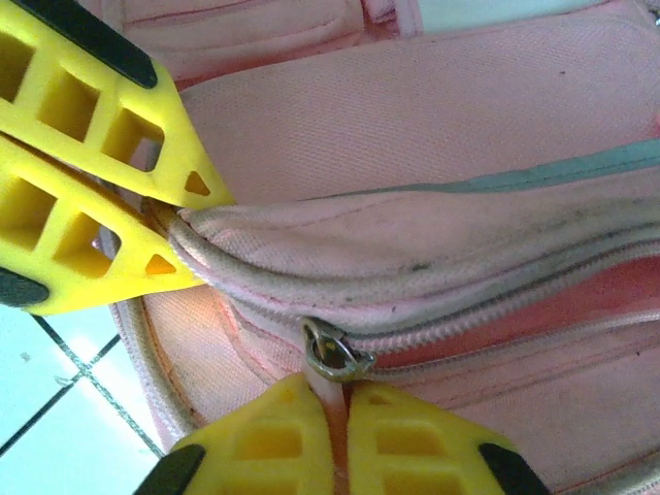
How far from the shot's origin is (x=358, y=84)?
6.54 inches

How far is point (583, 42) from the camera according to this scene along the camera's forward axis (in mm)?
182

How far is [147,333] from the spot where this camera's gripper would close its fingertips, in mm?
56

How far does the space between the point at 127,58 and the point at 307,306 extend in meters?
0.058

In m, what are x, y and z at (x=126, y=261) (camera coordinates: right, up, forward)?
(-0.042, -0.002, 0.084)

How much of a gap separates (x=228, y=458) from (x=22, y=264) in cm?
5.1

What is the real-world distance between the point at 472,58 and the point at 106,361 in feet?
0.824

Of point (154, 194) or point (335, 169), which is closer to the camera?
point (154, 194)

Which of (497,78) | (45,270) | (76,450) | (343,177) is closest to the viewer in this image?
(45,270)

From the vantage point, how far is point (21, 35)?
67 mm

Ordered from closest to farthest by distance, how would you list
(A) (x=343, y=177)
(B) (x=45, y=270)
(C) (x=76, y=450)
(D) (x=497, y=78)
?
1. (B) (x=45, y=270)
2. (A) (x=343, y=177)
3. (D) (x=497, y=78)
4. (C) (x=76, y=450)

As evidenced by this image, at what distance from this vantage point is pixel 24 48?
68 mm

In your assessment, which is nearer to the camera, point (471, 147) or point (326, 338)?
point (326, 338)

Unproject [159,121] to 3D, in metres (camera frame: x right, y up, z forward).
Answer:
(-0.035, 0.026, 0.082)

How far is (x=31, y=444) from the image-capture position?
0.744 ft

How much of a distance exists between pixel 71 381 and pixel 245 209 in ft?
0.699

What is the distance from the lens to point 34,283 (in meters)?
0.075

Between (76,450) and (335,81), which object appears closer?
(335,81)

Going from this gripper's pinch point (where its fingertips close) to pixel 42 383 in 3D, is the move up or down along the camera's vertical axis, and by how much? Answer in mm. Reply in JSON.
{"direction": "down", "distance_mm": 42}

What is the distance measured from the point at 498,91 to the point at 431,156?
47 mm

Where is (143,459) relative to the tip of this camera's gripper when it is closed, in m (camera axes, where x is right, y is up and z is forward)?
(-0.106, -0.081, 0.132)

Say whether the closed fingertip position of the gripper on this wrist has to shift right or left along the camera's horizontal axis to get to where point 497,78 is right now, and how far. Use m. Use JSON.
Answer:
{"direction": "right", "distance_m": 0.069}

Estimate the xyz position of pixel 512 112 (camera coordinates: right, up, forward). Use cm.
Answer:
(7.4, 5.6, 16.4)

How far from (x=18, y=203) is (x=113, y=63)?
0.102ft

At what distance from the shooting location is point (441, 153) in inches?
6.08

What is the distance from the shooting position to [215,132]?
0.517 feet

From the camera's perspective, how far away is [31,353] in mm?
238
